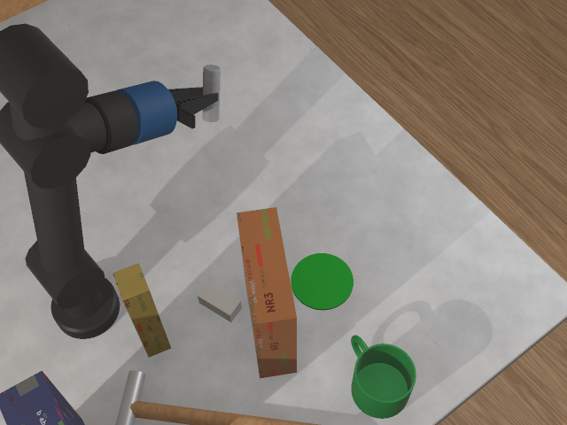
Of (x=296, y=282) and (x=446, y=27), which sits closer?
(x=296, y=282)

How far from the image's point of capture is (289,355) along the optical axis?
1112mm

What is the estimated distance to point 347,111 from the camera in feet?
4.78

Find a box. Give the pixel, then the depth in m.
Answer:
(268, 292), 1.020 m

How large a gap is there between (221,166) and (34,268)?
419 mm

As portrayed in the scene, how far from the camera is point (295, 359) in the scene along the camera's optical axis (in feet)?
3.70

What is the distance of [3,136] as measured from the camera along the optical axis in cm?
88.9

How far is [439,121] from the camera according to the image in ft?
8.20

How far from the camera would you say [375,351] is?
113.5cm

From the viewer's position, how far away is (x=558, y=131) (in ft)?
8.11

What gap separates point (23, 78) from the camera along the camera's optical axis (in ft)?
2.57

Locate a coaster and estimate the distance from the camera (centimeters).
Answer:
(322,282), 125.8 centimeters

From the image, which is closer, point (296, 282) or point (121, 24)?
point (296, 282)

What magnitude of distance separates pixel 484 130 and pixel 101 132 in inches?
70.59

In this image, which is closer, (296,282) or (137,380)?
(137,380)

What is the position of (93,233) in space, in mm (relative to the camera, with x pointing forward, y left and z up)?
(1319, 333, -36)

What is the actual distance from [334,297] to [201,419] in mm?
293

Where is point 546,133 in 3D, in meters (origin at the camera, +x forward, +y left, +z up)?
(2.467, -0.865, 0.261)

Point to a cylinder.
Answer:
(211, 88)

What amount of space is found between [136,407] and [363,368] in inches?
13.87
